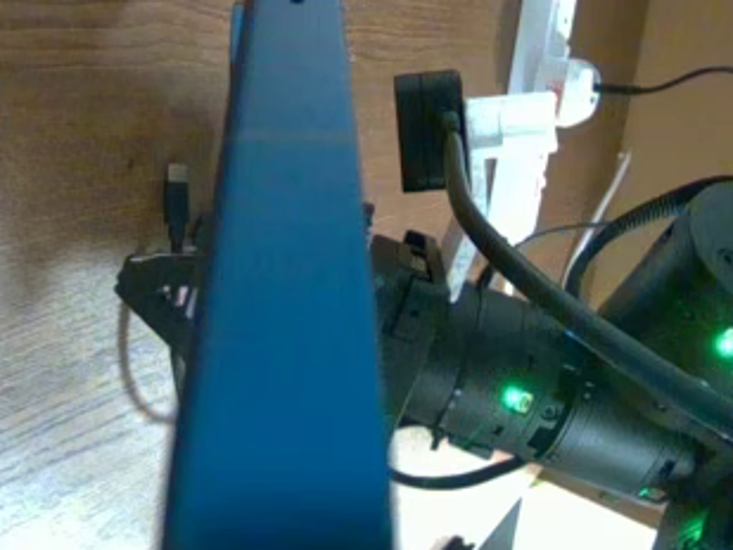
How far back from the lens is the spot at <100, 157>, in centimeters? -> 28.7
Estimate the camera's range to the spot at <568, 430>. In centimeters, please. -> 27.2
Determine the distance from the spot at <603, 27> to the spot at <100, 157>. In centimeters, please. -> 65.1
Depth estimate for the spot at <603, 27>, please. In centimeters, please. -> 80.1
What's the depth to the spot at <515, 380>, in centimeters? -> 26.9
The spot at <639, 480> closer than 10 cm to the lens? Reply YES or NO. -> NO
